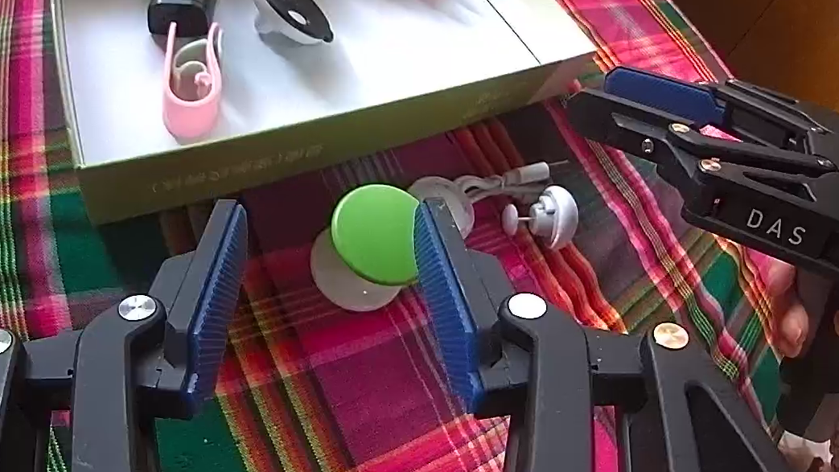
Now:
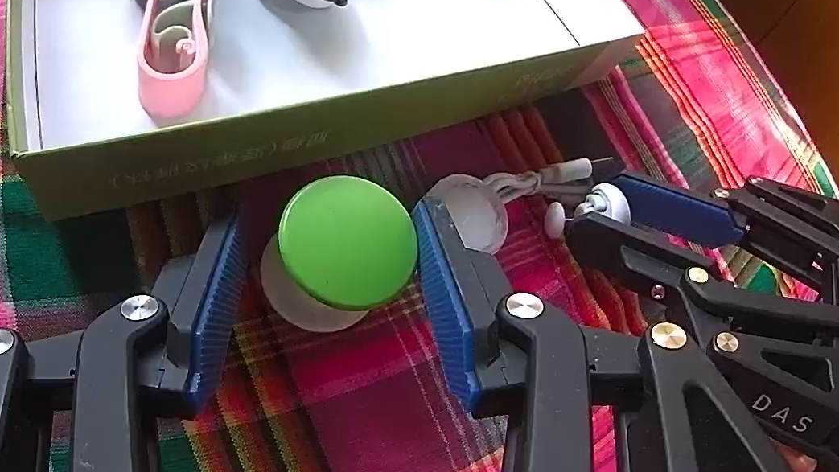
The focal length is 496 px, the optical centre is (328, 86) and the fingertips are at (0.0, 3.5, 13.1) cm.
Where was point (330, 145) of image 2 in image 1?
[324, 156]
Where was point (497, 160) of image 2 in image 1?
[466, 165]
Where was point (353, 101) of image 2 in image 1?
[341, 120]
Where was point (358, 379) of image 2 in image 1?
[356, 345]
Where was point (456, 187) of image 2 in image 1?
[430, 187]
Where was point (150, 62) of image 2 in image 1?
[174, 92]
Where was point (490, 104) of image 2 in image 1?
[459, 119]
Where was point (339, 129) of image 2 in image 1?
[331, 143]
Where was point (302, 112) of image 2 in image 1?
[298, 129]
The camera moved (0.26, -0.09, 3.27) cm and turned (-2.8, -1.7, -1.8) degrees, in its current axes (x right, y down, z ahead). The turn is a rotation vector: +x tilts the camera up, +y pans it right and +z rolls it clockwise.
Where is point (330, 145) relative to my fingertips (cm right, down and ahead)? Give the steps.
In image 1: (324, 156)
Lens distortion: small
With the camera's turn undone = (324, 156) rotated by (2.8, 1.7, 1.8) degrees = (337, 132)
Shift in y = 132 − 145 = -13 px
Pixels from centre = 132 − 86 = 46 px
Depth = (focal length × move down − pixels from centre × move ahead) / shift = (496 × (-0.09) − 46 × 3.27) / (-13) = (-44.64 − 150.42) / (-13) = -195.06 / (-13) = 15.0 cm
Right of the camera = (x − centre x) × depth / focal length = (330 − 328) × 15.0 / 496 = 0.1 cm
Down from the camera = (y − centre y) × depth / focal length = (145 − 86) × 15.0 / 496 = 1.8 cm
From the fingertips = (right, down, depth) − fingertips = (0.1, 1.8, 15.0) − (0.0, 3.5, 13.1) = (0.1, -1.7, 1.9) cm
Between the fingers? no
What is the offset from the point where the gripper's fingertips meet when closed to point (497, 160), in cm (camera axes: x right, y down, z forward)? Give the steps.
In image 1: (466, 165)
Lens distortion: too large to triangulate
Depth by eye ≈ 17.2 cm
Right of the camera ≈ 6.2 cm
Down from the camera ≈ 2.7 cm
From the fingertips = (right, down, depth) − fingertips = (6.2, 2.7, 17.2) − (0.0, 3.5, 13.1) = (6.2, -0.8, 4.1) cm
Between the fingers? no
